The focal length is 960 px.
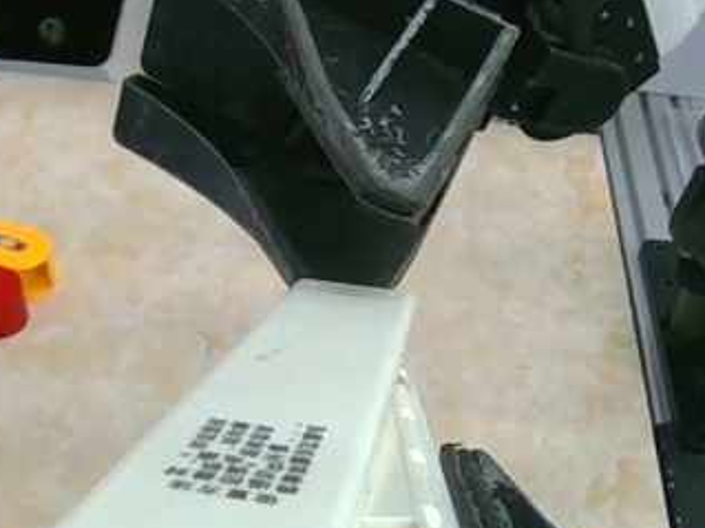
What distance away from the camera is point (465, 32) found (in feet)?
0.825

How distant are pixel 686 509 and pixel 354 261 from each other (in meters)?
0.433

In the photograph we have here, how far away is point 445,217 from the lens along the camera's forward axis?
30.37 inches

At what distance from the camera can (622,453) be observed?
0.617 m

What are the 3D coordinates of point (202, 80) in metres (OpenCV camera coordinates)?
(-0.043, -0.052, 0.281)

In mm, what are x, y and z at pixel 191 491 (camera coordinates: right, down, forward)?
(-18, 25, 104)

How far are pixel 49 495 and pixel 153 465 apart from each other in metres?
0.489

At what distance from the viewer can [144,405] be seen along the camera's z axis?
61.3 centimetres

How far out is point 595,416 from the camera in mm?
638

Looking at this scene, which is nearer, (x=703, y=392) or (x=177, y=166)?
(x=177, y=166)

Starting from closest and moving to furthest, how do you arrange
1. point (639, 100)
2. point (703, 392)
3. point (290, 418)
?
1. point (290, 418)
2. point (703, 392)
3. point (639, 100)

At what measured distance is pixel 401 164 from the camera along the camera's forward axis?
8.27 inches

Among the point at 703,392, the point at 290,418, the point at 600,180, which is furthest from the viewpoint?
the point at 600,180

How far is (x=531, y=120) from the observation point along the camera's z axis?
14.79 inches

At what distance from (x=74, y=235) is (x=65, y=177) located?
0.067m

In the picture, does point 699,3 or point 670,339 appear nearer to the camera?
point 699,3

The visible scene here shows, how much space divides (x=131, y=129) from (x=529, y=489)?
0.394 metres

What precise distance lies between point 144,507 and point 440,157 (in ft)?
0.442

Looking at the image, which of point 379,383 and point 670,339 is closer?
point 379,383

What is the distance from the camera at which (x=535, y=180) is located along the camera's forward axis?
0.817 meters

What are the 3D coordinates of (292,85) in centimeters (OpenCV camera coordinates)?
(-1.4, -4.1, 22.8)

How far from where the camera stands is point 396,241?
250 mm

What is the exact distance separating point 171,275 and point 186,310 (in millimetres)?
37
